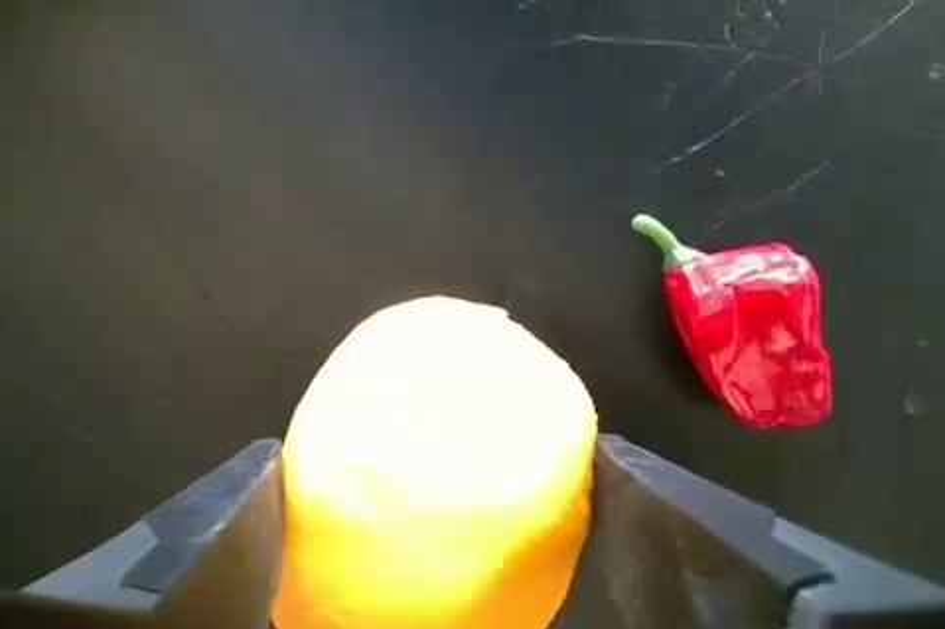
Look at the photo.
Q1. If a sheet slid horizontally across the camera's lens and covered the red pepper seen at (756, 330) before the yellow-orange lemon, which side did it come in from, left or right?
A1. right

Q2. To hold on to the red pepper seen at (756, 330) with a single half-width crop, which side should I cut away, right or left?
A2. left

